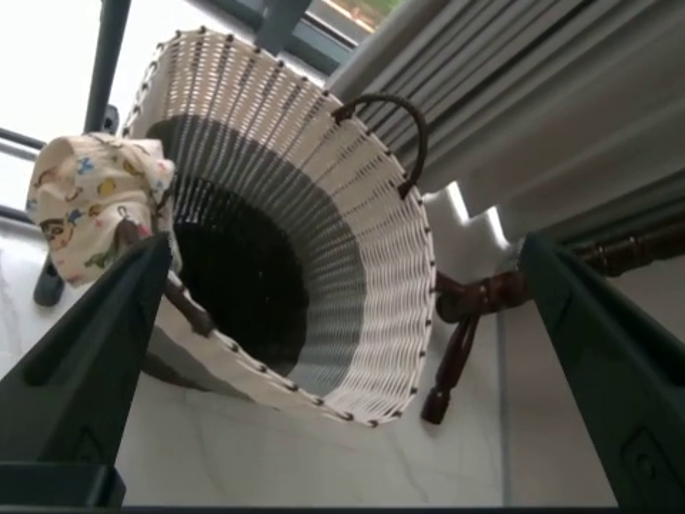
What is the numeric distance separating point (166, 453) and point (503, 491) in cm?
88.0

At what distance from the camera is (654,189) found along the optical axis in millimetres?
1187

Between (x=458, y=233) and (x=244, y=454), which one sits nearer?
(x=244, y=454)

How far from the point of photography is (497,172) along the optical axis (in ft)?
4.34

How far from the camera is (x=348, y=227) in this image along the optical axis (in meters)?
0.74

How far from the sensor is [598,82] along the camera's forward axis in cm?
96.3

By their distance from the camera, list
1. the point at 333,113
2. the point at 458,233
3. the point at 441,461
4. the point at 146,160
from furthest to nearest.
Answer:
the point at 458,233 > the point at 441,461 > the point at 333,113 > the point at 146,160

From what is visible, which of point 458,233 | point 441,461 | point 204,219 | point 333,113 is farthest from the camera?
point 458,233

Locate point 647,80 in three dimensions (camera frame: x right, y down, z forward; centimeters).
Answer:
(62.4, -36.2, 98.8)

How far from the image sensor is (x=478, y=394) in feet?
4.18

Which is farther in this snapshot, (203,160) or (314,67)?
(314,67)

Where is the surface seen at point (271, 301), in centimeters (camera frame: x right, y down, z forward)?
(-13.8, 8.7, 89.4)

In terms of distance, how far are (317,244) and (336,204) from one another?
0.10 m

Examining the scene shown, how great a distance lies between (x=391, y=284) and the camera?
67.8cm

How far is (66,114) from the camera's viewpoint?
2.814ft

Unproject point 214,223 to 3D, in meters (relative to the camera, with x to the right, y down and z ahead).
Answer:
(-0.245, -0.065, 0.870)

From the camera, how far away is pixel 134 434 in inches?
30.20

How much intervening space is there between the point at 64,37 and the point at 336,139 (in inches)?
26.47

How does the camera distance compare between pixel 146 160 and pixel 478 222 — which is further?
pixel 478 222

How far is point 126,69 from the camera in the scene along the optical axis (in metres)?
0.95

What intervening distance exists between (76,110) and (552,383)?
1267mm

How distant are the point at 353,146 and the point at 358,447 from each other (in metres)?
0.69

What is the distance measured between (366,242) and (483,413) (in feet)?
2.56
